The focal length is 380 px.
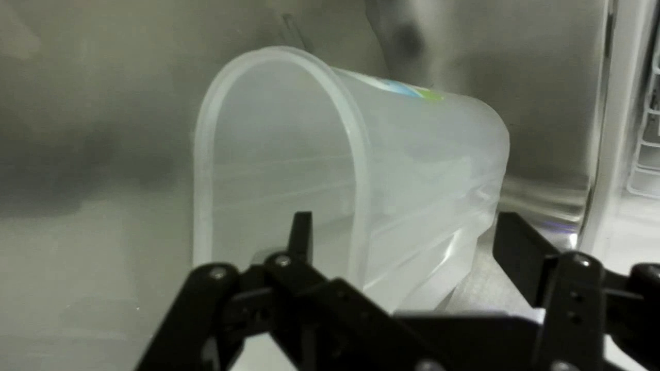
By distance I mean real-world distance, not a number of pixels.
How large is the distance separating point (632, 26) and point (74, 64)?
30.0cm

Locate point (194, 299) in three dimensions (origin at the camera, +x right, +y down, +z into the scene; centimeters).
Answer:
(-3.6, 2.9, 9.9)

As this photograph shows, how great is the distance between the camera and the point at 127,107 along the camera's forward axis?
0.535 feet

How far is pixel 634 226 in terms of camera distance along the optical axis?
1.377ft

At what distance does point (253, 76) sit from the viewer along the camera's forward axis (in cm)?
16.7

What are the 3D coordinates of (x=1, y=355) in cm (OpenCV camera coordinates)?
(-13.0, 6.6, 14.8)

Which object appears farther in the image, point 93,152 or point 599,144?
point 599,144

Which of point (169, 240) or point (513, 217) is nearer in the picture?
point (513, 217)

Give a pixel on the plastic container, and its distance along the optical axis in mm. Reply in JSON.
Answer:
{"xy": [428, 149], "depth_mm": 174}

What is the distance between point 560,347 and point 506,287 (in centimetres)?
28.3

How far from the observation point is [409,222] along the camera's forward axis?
0.538ft

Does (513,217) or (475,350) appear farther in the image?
(513,217)

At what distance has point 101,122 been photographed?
0.157 metres

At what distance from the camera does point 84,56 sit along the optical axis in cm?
14.8

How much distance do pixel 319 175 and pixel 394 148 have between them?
105 mm

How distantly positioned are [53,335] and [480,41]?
30.8 centimetres

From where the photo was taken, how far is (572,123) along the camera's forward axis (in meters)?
0.293

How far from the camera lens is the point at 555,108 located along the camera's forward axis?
0.292 metres
